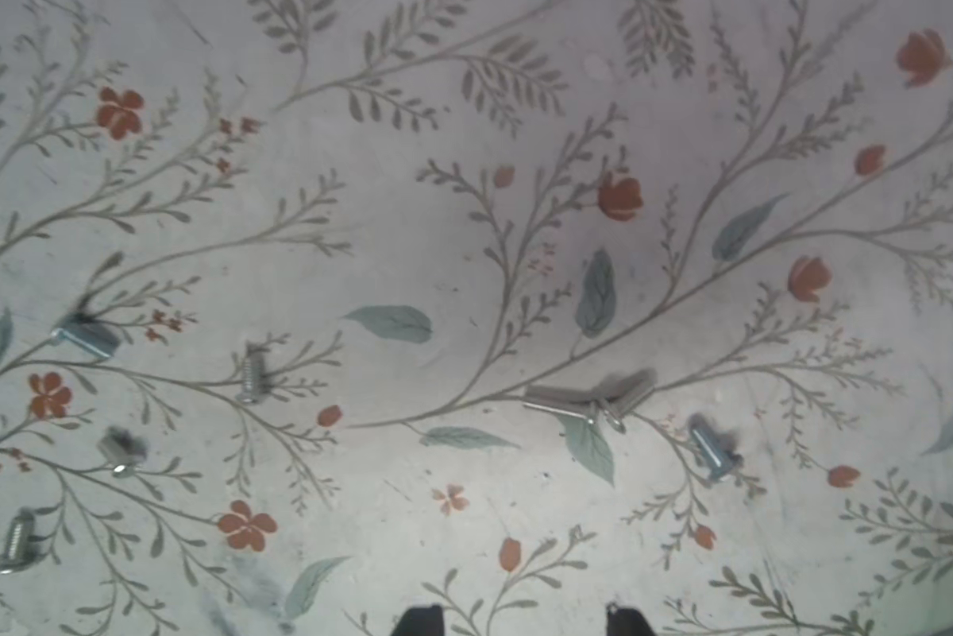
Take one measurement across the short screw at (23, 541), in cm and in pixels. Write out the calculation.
Actual span ≈ 1.8 cm
Edges: (5, 573), (34, 523)
Span in the image = √((34 - 5)² + (573 - 523)²) = 58 px
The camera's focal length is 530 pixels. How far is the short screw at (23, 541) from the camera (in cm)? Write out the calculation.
Distance from the camera = focal length · actual span / span in the image = 530 · 1.8 / 58 = 16.4 cm
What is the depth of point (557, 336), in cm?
15.7
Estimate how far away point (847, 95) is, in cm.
13.9
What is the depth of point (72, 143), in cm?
15.5
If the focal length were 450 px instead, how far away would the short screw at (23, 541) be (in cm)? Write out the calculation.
Distance from the camera = focal length · actual span / span in the image = 450 · 1.8 / 58 = 14.0 cm
